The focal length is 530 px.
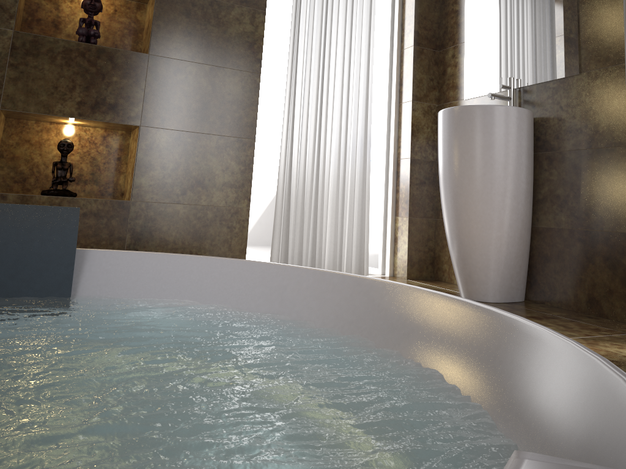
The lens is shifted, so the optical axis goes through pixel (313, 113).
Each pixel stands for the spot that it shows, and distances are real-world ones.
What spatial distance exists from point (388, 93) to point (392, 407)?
8.92ft

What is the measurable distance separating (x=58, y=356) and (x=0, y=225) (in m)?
0.73

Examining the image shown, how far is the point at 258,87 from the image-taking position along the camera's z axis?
2.84 metres

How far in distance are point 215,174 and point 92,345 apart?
1640 millimetres

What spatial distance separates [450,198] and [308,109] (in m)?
0.88

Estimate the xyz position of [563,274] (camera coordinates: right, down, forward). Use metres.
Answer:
(1.14, 0.73, 2.40)

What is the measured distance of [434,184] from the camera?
3.27m

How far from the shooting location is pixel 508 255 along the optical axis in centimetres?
241

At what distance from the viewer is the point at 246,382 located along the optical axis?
34.7 inches

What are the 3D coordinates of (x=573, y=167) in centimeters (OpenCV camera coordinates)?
(119, 25, 243)

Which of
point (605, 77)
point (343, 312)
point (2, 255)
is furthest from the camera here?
point (605, 77)

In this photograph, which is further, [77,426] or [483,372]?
[483,372]

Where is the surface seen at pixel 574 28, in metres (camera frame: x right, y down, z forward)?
(1.24, -0.40, 2.51)

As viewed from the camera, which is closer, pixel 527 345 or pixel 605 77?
pixel 527 345

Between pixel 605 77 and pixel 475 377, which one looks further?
pixel 605 77

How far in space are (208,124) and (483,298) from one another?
1557 mm

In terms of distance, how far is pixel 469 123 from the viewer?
8.13 feet

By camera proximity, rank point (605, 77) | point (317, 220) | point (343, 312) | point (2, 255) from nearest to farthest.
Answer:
point (343, 312), point (2, 255), point (605, 77), point (317, 220)

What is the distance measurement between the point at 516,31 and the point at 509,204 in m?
0.98

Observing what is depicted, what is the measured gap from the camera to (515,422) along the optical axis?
74 cm

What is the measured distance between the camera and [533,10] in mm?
2748

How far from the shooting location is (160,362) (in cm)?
97

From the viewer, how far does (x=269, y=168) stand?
544 cm
